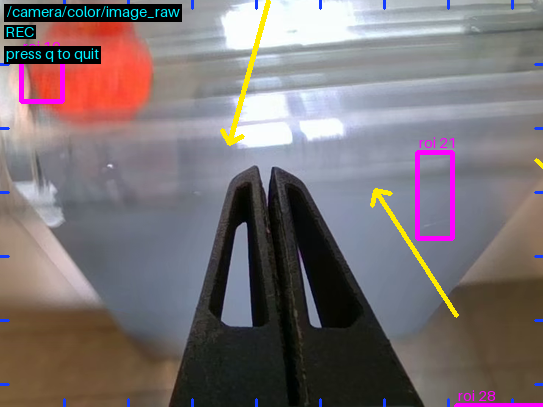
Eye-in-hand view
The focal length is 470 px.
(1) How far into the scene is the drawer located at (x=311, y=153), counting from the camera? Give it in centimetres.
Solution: about 50.0 cm
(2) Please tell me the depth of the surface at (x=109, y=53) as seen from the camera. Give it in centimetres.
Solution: about 29.1 cm
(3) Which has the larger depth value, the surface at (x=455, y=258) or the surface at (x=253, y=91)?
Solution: the surface at (x=455, y=258)
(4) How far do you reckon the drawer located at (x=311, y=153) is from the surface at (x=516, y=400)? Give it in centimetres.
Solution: about 83.4 cm
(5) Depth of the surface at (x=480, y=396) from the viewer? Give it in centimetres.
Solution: about 103.0 cm
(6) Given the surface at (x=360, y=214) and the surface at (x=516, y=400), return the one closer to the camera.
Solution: the surface at (x=360, y=214)
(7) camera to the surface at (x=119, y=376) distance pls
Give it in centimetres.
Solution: about 109.4 cm
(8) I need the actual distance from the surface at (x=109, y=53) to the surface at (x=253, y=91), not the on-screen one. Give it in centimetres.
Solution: about 16.1 cm
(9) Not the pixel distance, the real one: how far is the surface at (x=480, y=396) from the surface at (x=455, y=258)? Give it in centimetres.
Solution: about 44.5 cm
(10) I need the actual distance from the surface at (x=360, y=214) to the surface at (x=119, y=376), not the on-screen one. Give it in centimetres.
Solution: about 78.0 cm
